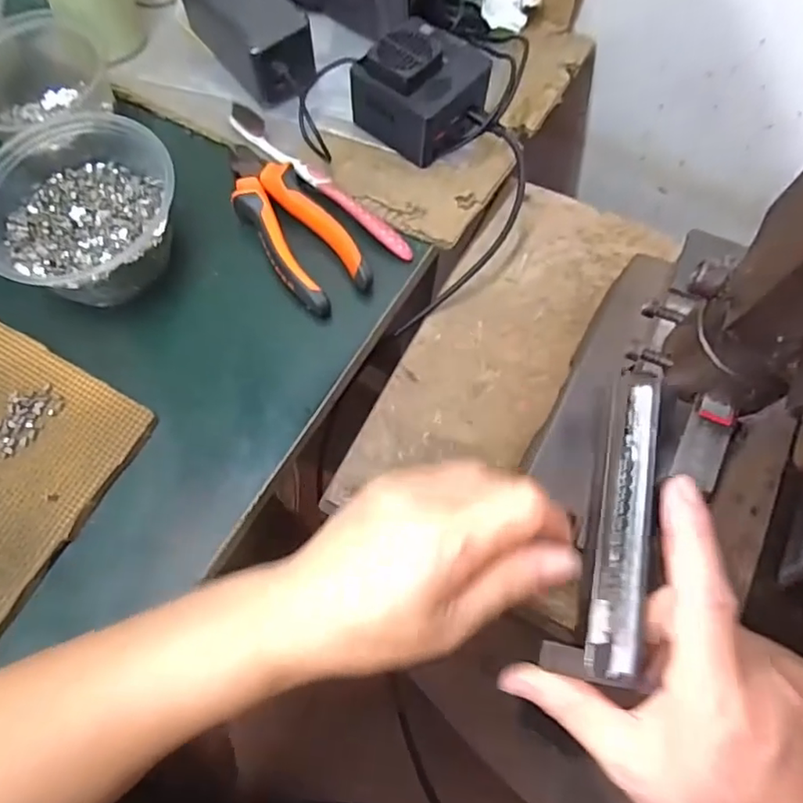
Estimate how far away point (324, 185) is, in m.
0.410
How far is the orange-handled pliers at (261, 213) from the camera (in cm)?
40.9
